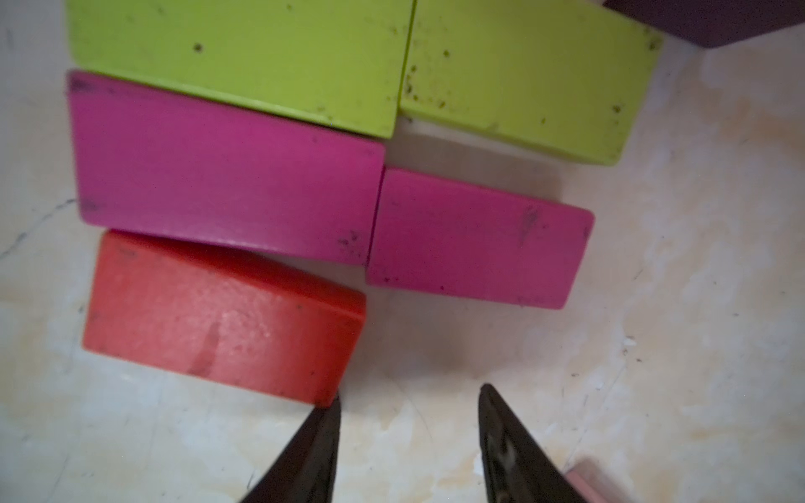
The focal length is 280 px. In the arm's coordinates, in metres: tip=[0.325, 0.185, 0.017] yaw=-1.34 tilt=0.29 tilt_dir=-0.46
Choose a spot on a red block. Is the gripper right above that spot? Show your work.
Red block: pixel (222, 313)
Where the gripper would land: (400, 390)
Offset right in the image ≈ -0.047 m
Offset up in the image ≈ 0.041 m
Image right, in the arm's axes = (cos(yaw), sin(yaw)) = (cos(-1.34), sin(-1.34)) = (0.229, -0.973)
Image up, in the arm's axes = (-sin(yaw), cos(yaw)) = (0.973, 0.229)
Move = offset right × image right + offset up × image up = -0.047 × (0.229, -0.973) + 0.041 × (0.973, 0.229) = (0.029, 0.055) m
New position = tip + move = (0.325, 0.185) + (0.029, 0.055) = (0.354, 0.240) m
Length of the move = √(0.029² + 0.055²) = 0.062 m
Lined up (within 0.02 m)? 0.062 ≥ 0.02, so no
